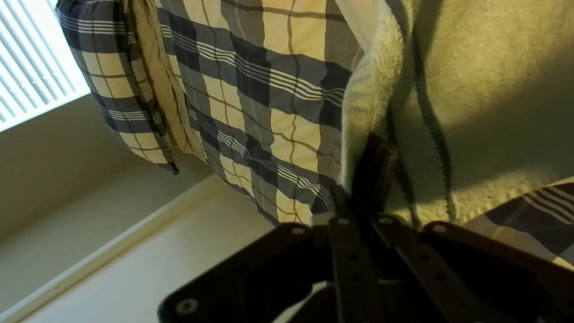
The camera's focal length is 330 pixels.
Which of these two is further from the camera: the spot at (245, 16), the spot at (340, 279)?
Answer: The spot at (245, 16)
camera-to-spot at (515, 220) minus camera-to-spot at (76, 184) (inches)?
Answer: -46.6 in
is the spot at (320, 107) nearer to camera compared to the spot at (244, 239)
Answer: Yes
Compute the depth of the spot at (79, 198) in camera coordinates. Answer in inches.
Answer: 65.8 in
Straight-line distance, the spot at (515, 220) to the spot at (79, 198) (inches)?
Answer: 72.3 in
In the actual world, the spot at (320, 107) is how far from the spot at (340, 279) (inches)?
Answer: 23.0 in
